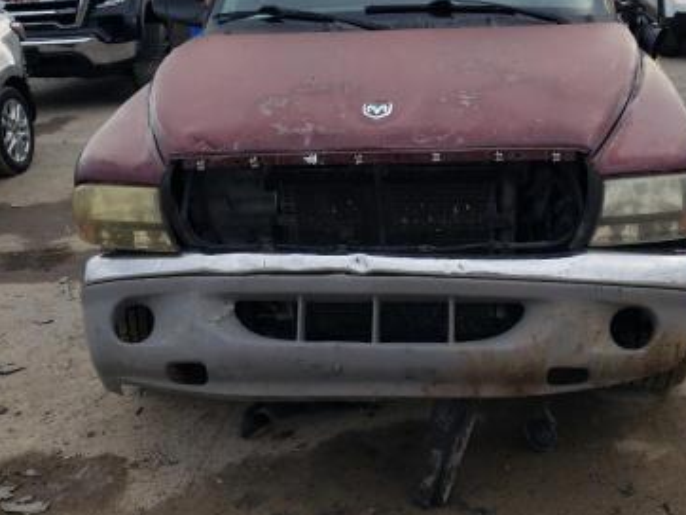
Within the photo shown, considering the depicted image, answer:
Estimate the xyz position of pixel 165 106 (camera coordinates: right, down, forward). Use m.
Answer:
(-0.57, -0.48, 3.11)

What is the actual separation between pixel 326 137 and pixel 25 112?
5.55m

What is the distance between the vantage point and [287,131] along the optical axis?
279 centimetres

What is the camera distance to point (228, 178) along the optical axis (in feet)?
9.74

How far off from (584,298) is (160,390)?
1.28 m

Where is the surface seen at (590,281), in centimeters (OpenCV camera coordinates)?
(67, 6, 257)

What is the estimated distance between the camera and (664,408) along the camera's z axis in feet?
11.4

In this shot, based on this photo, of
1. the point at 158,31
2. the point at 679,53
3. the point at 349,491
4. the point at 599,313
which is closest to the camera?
the point at 599,313

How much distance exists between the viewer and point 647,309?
2613 millimetres

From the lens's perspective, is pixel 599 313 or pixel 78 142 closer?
pixel 599 313

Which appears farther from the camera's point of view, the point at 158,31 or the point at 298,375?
the point at 158,31

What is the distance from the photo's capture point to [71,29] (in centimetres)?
962

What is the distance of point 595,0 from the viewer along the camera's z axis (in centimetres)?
382

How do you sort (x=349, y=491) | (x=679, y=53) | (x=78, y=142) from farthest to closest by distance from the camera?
(x=679, y=53) > (x=78, y=142) > (x=349, y=491)

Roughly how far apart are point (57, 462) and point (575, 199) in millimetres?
2001

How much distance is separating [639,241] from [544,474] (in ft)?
2.93

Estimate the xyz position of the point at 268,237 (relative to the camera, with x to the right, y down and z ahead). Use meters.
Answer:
(-0.23, -0.06, 2.95)

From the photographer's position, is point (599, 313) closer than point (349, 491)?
Yes

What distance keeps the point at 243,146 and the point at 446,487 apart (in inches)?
47.5

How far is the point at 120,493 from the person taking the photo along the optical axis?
3.23 meters

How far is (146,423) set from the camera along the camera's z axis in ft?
12.0

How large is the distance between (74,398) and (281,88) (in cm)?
163

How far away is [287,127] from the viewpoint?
280 cm
